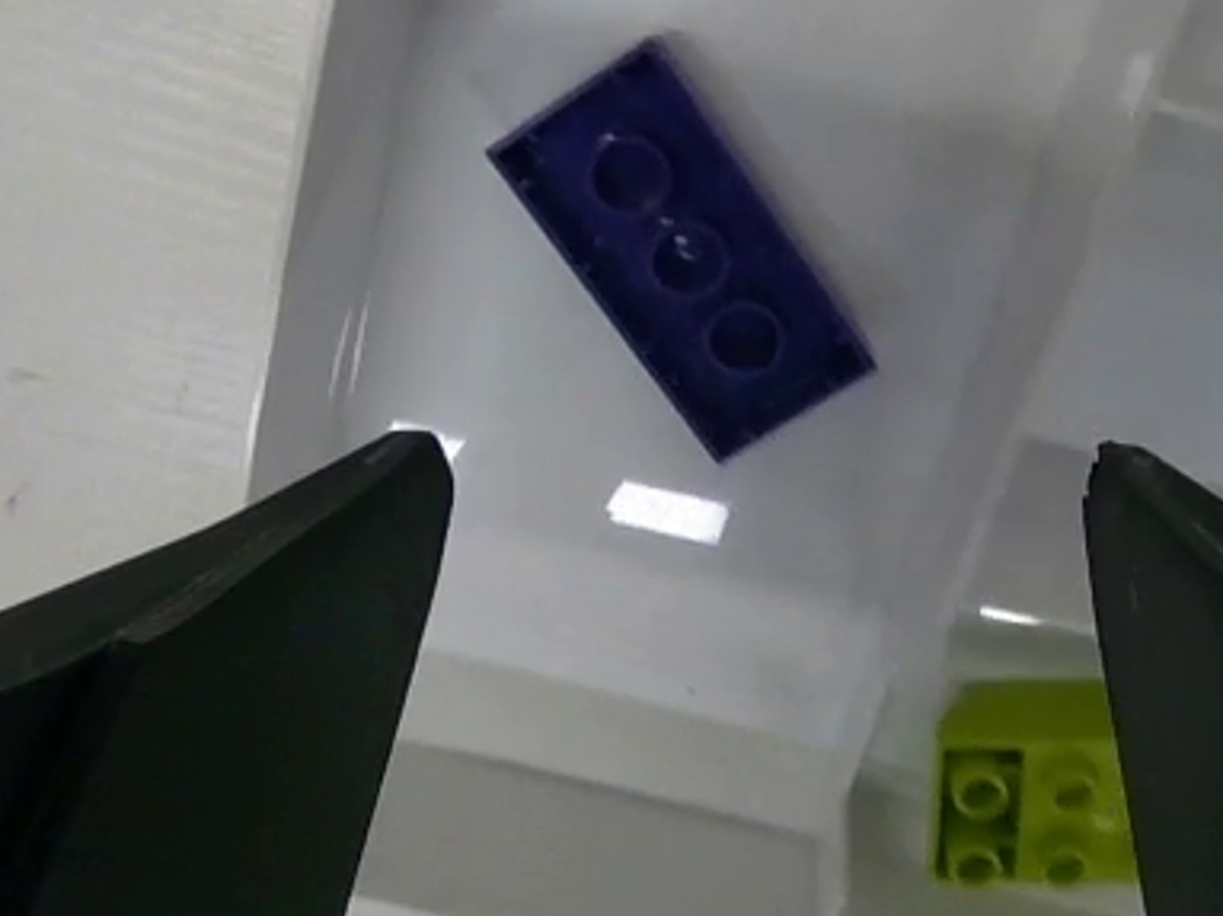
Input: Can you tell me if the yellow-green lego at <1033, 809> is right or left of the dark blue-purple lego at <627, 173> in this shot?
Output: right
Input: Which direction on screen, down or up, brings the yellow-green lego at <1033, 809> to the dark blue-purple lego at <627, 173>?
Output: up
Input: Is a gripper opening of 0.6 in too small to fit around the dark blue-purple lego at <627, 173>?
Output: yes
